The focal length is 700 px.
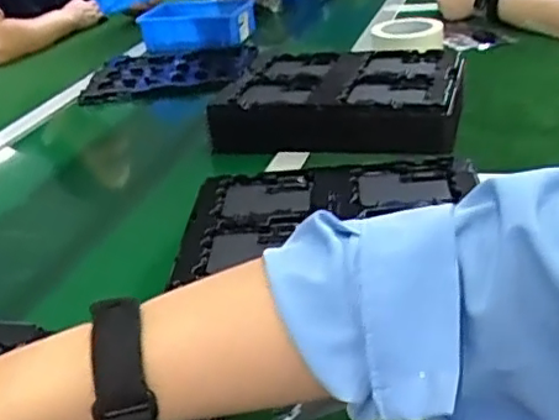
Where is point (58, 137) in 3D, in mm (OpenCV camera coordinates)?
(-522, -171, 1678)

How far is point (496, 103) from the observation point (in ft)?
3.108

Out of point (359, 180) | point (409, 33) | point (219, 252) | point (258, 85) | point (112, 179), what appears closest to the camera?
point (219, 252)

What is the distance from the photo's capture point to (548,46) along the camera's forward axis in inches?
39.80

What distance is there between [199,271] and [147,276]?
71mm

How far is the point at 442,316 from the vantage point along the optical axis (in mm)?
294

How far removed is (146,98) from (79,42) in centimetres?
38.1

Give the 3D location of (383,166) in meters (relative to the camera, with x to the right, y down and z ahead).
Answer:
(0.113, -0.048, 0.764)

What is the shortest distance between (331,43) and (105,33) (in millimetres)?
602

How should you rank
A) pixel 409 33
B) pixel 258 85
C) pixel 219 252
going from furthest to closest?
pixel 409 33
pixel 258 85
pixel 219 252

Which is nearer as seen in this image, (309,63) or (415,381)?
(415,381)

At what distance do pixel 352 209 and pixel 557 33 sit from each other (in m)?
0.544

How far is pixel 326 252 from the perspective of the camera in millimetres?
316

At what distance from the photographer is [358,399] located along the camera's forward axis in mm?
308

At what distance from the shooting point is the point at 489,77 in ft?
3.259

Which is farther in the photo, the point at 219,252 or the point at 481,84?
the point at 481,84

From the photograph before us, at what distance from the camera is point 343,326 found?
30.7cm

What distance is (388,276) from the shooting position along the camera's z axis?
303 millimetres

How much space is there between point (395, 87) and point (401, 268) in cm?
57.2

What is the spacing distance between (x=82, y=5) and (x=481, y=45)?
903 mm

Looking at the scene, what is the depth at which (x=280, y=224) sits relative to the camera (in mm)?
681

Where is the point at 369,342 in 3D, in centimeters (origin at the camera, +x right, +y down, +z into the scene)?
(3.9, 5.8, 30.6)

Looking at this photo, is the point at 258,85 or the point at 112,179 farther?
the point at 112,179
